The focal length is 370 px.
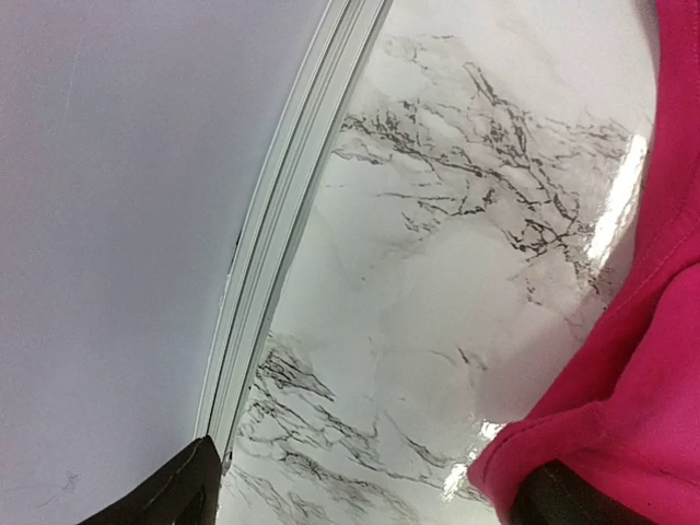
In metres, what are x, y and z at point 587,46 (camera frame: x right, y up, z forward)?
(0.088, 0.085, 0.104)

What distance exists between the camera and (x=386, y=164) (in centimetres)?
14.2

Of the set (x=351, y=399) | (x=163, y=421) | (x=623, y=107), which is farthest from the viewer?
(x=163, y=421)

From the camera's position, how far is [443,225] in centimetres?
13.7

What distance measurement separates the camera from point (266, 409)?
0.184 metres

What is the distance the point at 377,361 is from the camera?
0.155m

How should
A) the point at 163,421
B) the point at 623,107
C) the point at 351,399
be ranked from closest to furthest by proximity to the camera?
the point at 623,107, the point at 351,399, the point at 163,421

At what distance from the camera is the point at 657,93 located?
0.314 ft

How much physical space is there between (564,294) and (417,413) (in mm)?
79

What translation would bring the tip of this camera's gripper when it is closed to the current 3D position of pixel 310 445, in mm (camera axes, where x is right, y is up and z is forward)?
(-25, -38, 84)

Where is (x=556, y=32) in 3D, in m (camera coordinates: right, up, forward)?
(0.077, 0.091, 0.107)

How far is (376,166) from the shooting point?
14.4 cm

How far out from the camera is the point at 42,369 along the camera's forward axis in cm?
11.4

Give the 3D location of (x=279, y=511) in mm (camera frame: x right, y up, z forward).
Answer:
(-49, -152, 195)

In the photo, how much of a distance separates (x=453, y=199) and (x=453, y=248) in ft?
0.061

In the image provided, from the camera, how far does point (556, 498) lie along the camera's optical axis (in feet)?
0.200

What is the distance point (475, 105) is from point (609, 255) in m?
0.075

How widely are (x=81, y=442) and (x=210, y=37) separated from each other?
0.696ft

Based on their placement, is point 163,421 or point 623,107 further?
point 163,421

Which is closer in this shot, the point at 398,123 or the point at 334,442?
the point at 398,123

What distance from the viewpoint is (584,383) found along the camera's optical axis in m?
0.107

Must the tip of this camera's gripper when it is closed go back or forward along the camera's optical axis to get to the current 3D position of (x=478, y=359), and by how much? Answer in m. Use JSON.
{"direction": "forward", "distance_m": 0.045}

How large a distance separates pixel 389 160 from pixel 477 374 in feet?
0.303

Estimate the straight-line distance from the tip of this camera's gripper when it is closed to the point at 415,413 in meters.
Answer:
0.064

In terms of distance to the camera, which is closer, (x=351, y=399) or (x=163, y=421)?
(x=351, y=399)

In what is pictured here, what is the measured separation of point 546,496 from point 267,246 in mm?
150

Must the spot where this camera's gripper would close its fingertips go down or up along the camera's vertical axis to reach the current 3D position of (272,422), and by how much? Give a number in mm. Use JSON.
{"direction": "down", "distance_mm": 29}
